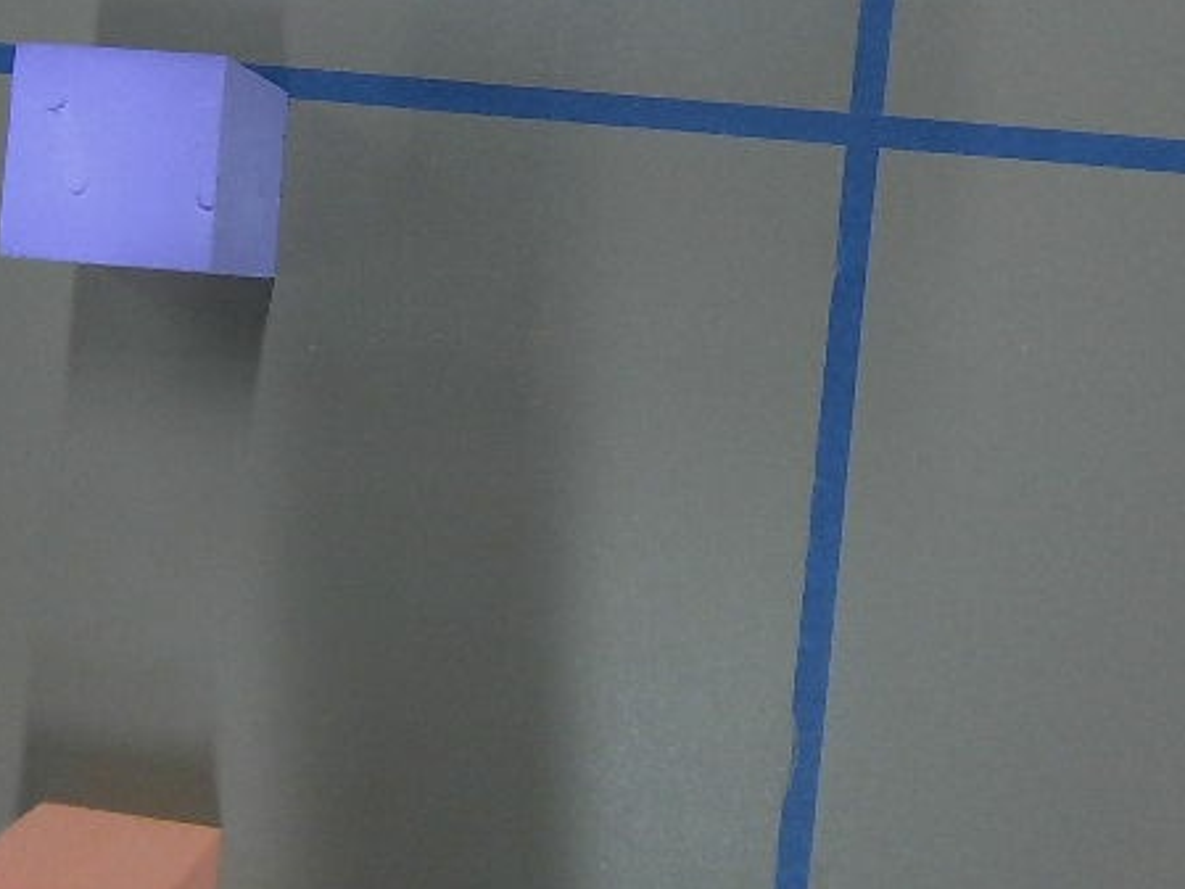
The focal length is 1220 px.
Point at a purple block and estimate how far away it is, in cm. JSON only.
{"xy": [143, 156], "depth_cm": 33.7}
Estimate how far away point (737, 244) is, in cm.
38.3
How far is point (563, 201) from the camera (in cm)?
38.7
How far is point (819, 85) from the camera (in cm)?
38.2
